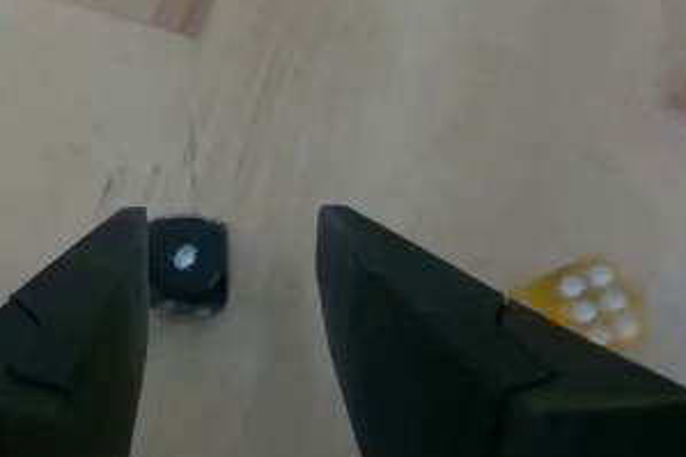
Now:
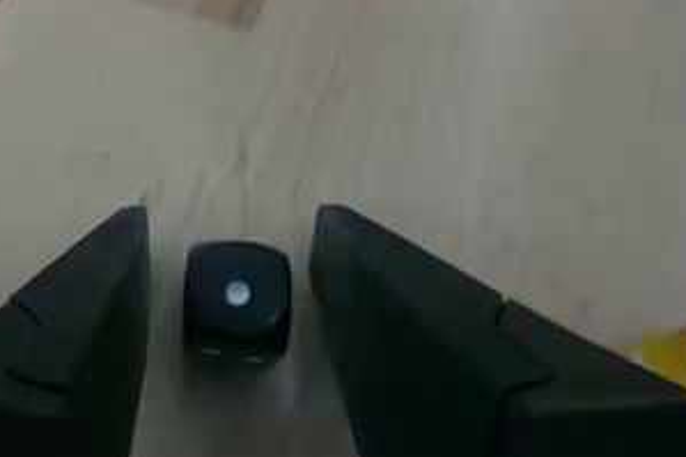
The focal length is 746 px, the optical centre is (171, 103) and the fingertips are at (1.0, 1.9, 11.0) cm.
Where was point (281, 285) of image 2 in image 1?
[219, 251]
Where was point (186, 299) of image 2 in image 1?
[150, 272]
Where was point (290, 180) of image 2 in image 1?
[234, 163]
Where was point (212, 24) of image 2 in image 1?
[165, 33]
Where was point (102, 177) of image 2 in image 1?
[74, 169]
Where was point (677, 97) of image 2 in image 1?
[559, 86]
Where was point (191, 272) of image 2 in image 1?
[151, 246]
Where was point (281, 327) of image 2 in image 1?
[220, 286]
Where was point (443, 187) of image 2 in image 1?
[365, 165]
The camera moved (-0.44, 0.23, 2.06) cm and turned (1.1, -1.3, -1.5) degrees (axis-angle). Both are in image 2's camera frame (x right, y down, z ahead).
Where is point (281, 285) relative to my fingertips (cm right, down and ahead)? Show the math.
Match in image 1: (219, 251)
Lens distortion: small
Corrected for the turn = (219, 251) rotated by (-1.1, 1.3, 1.5) degrees = (232, 268)
Parallax in x = 232 - 281 = -49 px
Pixels from centre = 232 - 171 = 61 px
Depth = (focal length · move right - pixels from centre · move ahead) / parallax = (746 · (-0.44) - 61 · 2.06) / (-49) = (-328.24 - 125.66) / (-49) = -453.9 / (-49) = 9.3 cm
Right of the camera = (x - centre x) · depth / focal length = (281 - 171) · 9.3 / 746 = 1.4 cm
Down from the camera = (y - centre y) · depth / focal length = (285 - 103) · 9.3 / 746 = 2.3 cm
From the fingertips = (right, down, depth) - fingertips = (1.4, 2.3, 9.3) - (1.0, 1.9, 11.0) = (0.4, 0.4, -1.7) cm
If I closed now, would that point be between the fingertips? yes
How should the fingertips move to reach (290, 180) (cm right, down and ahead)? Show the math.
Match in image 1: (234, 163)
Lens distortion: small
Corrected for the turn = (234, 163) rotated by (-1.1, 1.3, 1.5) degrees = (249, 179)
Parallax in x = 249 - 290 = -41 px
Pixels from centre = 249 - 171 = 78 px
Depth = (focal length · move right - pixels from centre · move ahead) / parallax = (746 · (-0.44) - 78 · 2.06) / (-41) = (-328.24 - 160.68) / (-41) = -488.92 / (-41) = 11.9 cm
Right of the camera = (x - centre x) · depth / focal length = (290 - 171) · 11.9 / 746 = 1.9 cm
Down from the camera = (y - centre y) · depth / focal length = (180 - 103) · 11.9 / 746 = 1.2 cm
From the fingertips = (right, down, depth) - fingertips = (1.9, 1.2, 11.9) - (1.0, 1.9, 11.0) = (0.9, -0.7, 0.9) cm
If I closed now, would that point be between the fingertips? maybe
